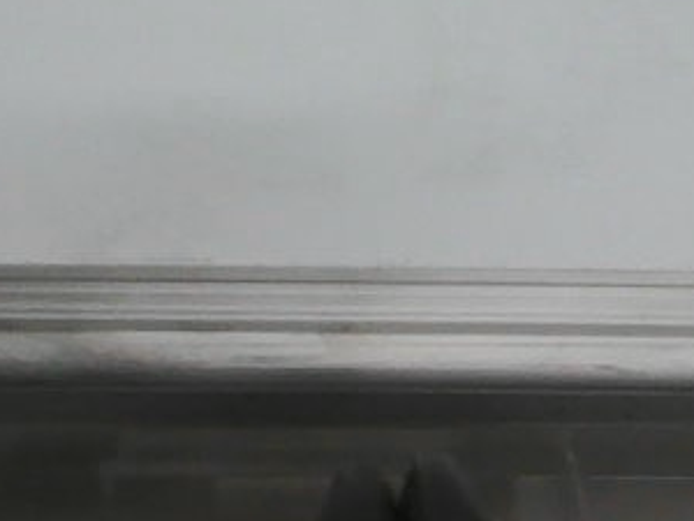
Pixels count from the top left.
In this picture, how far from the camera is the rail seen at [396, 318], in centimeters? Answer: Approximately 19.5 cm.
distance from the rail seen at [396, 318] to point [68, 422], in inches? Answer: Around 2.5 in.
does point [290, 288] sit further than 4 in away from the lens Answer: Yep.
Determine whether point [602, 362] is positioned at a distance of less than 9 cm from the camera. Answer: Nope.
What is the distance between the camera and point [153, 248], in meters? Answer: Somewhere near 0.200 m.
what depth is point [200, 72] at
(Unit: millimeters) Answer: Approximately 199 mm.
